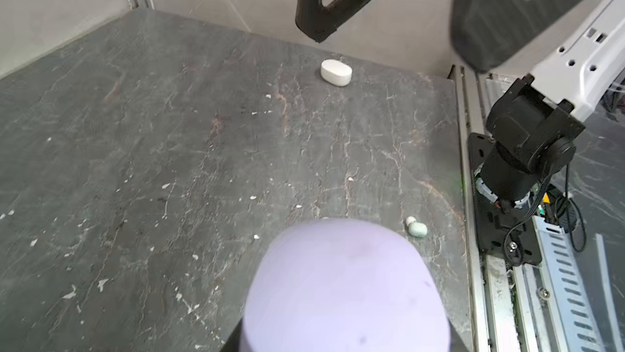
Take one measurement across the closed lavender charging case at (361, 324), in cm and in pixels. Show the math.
Physical size ≈ 4.1 cm
Edges: (242, 324), (448, 324)
Apparent size = 448 − 242 = 206 px
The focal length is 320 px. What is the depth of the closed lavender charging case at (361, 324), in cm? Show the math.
Distance = focal length × physical size / apparent size = 320 × 4.1 / 206 = 6.4 cm
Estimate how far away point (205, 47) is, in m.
0.615
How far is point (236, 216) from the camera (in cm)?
36.3
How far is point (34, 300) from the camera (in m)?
0.281
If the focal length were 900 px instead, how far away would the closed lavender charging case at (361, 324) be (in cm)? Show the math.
Distance = focal length × physical size / apparent size = 900 × 4.1 / 206 = 17.9 cm
